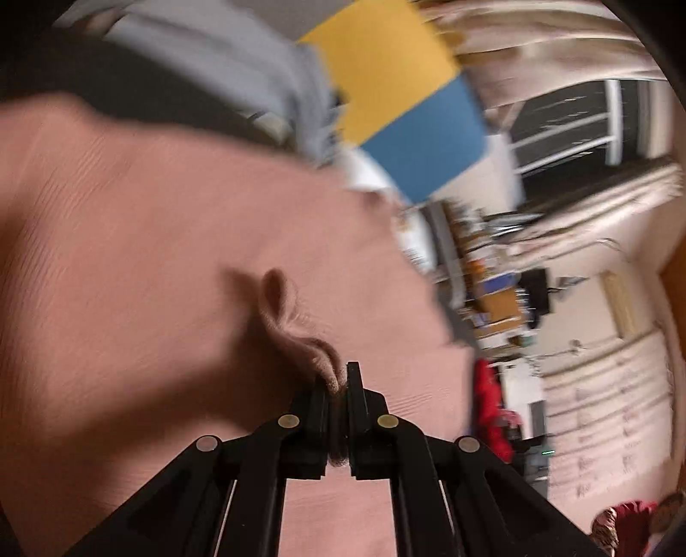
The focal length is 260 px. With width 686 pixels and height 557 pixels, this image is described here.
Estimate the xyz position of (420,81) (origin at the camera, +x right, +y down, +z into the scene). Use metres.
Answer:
(0.243, -0.640, 0.559)

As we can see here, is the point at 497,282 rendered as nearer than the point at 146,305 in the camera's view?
No

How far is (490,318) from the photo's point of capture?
1.995 m

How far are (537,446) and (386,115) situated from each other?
2.887ft

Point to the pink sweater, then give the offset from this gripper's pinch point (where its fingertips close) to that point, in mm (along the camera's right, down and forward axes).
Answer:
(149, 257), offset (-90, -54, -28)

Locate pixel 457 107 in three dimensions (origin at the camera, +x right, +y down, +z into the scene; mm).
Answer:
(396, -629, 643)

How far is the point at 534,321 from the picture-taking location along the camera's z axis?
2051 millimetres

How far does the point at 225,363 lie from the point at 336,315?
99 millimetres

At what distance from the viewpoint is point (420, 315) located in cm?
33.4

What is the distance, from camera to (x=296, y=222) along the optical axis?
0.627ft

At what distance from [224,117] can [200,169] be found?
0.360 feet

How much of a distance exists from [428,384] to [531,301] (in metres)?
2.516

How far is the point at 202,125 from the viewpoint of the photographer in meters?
0.169

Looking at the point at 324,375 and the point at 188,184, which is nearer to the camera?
the point at 324,375

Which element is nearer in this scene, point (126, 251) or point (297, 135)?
point (126, 251)

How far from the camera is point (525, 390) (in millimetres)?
2186

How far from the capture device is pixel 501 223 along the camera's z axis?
1.374 metres

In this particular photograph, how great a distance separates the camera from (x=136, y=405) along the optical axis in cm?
7.9
